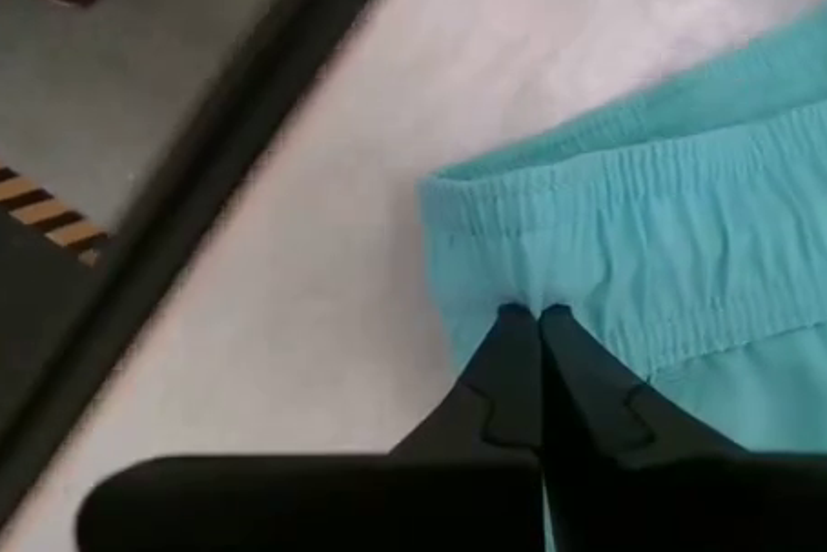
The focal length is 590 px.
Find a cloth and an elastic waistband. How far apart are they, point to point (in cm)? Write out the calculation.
Cloth: pixel (782, 221), depth ≈ 13.5 cm
Elastic waistband: pixel (818, 206), depth ≈ 13.5 cm
Gap across the image ≈ 0.9 cm
Depth gap = 13.5 - 13.5 = 0.0 cm
Straight-line distance = √(gap across the image² + depth gap²) = √(0.9² + 0.0²) = 0.9 cm
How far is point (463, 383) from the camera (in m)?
0.073
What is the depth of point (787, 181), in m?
0.135
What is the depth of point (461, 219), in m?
0.125
